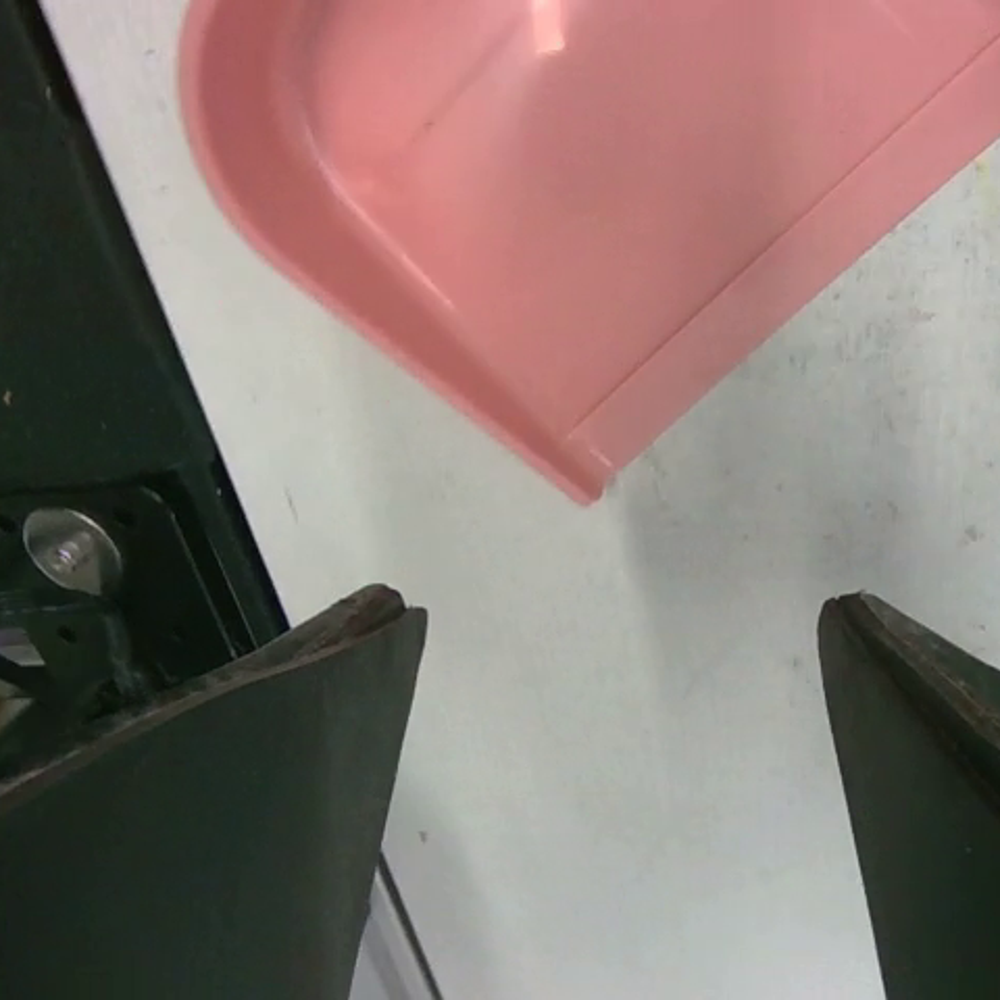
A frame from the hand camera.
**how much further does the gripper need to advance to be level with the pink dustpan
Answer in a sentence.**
Moving straight along its axis, the tool tip reaches the level of the pink dustpan after 3.8 inches.

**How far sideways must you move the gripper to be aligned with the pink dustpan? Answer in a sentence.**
The lateral move that lines the hand up with the pink dustpan is 0.5 inches left.

